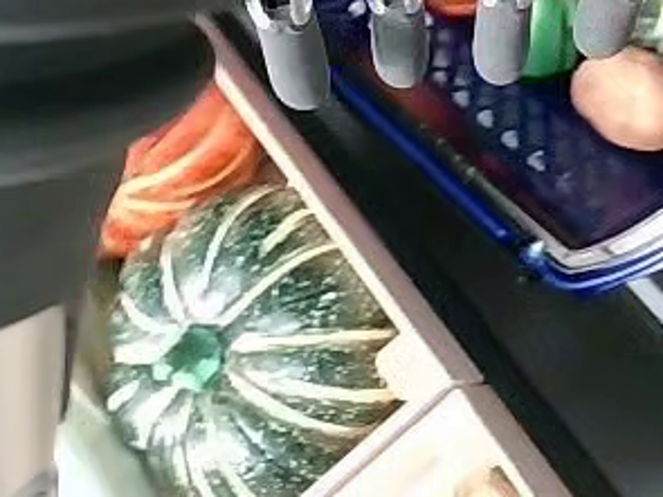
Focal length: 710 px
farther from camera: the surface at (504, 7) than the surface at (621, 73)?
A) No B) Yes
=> A) No
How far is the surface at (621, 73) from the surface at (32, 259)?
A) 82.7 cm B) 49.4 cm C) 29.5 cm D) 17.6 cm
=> B) 49.4 cm
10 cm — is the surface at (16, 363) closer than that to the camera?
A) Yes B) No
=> A) Yes
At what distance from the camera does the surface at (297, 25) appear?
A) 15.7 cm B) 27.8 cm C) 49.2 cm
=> A) 15.7 cm
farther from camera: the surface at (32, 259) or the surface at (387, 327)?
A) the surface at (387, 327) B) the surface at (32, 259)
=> A) the surface at (387, 327)
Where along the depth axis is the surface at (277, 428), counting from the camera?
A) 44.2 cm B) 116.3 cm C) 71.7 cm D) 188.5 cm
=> A) 44.2 cm
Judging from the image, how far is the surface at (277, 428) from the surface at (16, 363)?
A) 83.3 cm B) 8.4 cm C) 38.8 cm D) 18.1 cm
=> C) 38.8 cm
